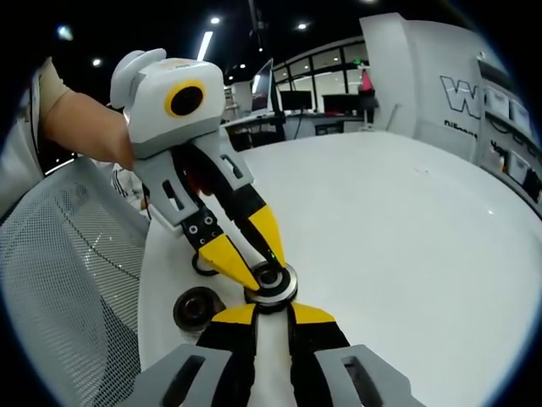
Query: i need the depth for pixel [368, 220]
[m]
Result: 0.202 metres.
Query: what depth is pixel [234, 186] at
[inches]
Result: 5.1 inches.
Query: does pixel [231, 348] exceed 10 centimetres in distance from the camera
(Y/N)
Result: N.
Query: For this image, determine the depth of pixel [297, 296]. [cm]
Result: 13.4 centimetres.
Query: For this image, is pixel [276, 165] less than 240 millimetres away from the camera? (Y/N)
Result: N.
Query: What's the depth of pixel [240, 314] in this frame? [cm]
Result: 9.0 centimetres.
